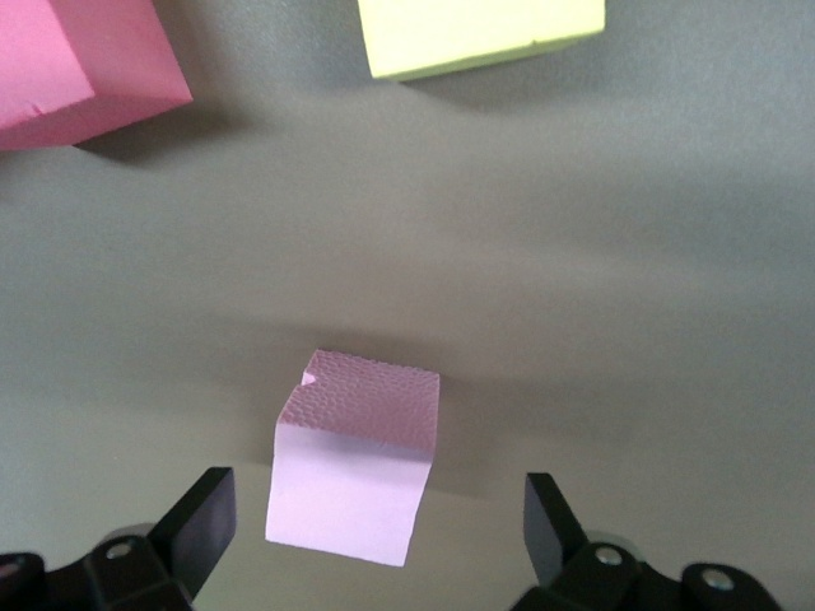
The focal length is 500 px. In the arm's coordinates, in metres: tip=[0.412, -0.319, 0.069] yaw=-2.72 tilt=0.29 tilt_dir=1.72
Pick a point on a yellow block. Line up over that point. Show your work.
Yellow block: pixel (417, 38)
Where the gripper would land: (387, 461)
Offset right in the picture ~ 0.014 m
Offset up in the picture ~ 0.136 m
Picture right, in the arm's axes = (cos(yaw), sin(yaw)) = (cos(-2.72), sin(-2.72)) = (-0.912, -0.409)
Picture up, in the arm's axes = (-sin(yaw), cos(yaw)) = (0.409, -0.912)
Move = offset right * picture right + offset up * picture up = 0.014 * (-0.912, -0.409) + 0.136 * (0.409, -0.912) = (0.043, -0.130) m
Target = tip + move = (0.412, -0.319) + (0.043, -0.130) = (0.455, -0.449) m
Length of the move = sqrt(0.043**2 + (-0.130)**2) = 0.137 m
Lined up before moving (within 0.02 m)? 0.137 >= 0.02, so no
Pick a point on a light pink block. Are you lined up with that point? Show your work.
Light pink block: pixel (354, 433)
Where the gripper would land: (387, 461)
Offset right in the picture ~ -0.012 m
Offset up in the picture ~ 0.010 m
Picture right, in the arm's axes = (cos(yaw), sin(yaw)) = (cos(-2.72), sin(-2.72)) = (-0.912, -0.409)
Picture up, in the arm's axes = (-sin(yaw), cos(yaw)) = (0.409, -0.912)
Move = offset right * picture right + offset up * picture up = -0.012 * (-0.912, -0.409) + 0.010 * (0.409, -0.912) = (0.015, -0.004) m
Target = tip + move = (0.412, -0.319) + (0.015, -0.004) = (0.427, -0.323) m
Length of the move = sqrt(0.015**2 + (-0.004)**2) = 0.016 m
Lined up (within 0.02 m)? 0.016 < 0.02, so yes
